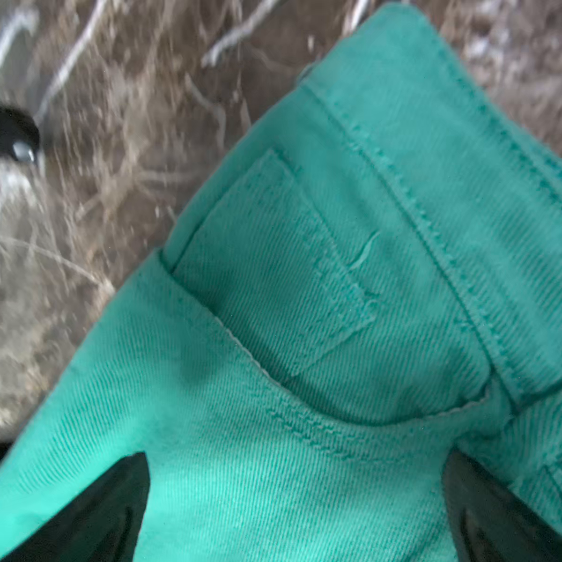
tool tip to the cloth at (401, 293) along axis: 2 cm
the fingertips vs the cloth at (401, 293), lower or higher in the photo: lower
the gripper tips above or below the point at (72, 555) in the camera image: above
